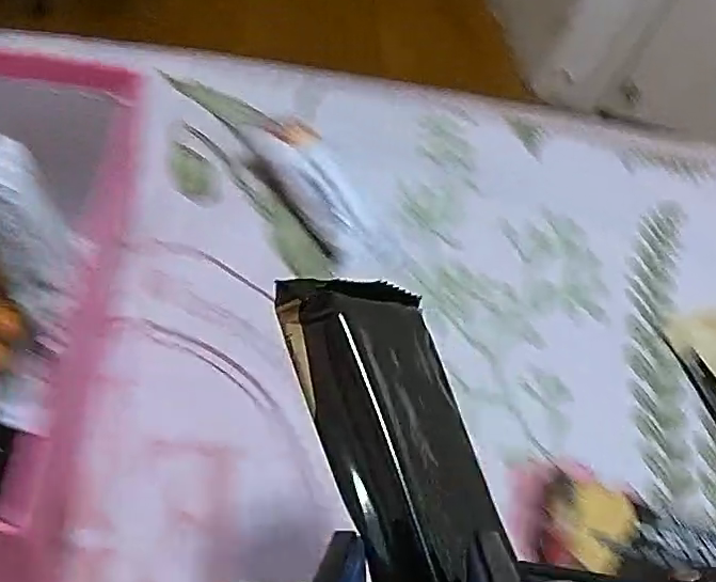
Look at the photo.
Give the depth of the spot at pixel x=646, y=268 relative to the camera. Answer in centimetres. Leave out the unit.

49

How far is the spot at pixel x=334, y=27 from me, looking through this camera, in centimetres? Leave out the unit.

143

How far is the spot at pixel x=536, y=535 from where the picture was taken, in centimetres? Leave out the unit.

35

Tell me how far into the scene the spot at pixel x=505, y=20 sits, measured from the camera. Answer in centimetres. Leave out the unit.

160

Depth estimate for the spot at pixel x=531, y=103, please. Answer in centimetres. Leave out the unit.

145

